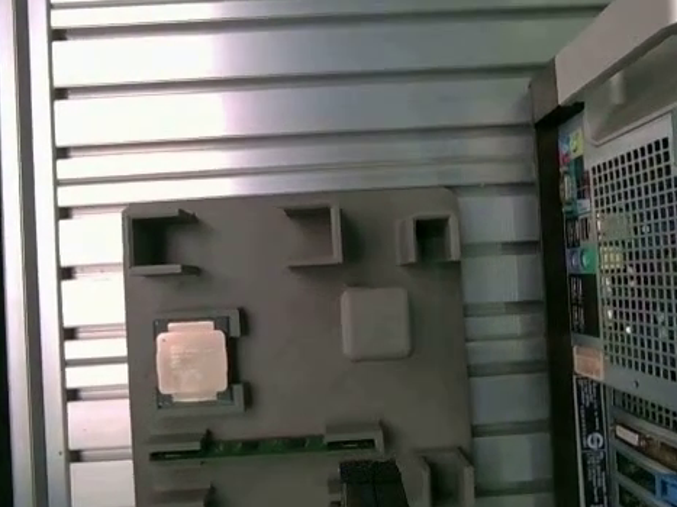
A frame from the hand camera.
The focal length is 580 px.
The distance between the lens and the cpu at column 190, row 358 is 35 cm.
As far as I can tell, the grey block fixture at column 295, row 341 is 37 cm from the camera.
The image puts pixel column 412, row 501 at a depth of 33 cm.
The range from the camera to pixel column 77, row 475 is 37 cm.
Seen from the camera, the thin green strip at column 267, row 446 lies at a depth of 35 cm.
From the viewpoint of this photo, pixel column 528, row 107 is 39 cm away.
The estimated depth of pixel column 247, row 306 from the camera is 37 cm.
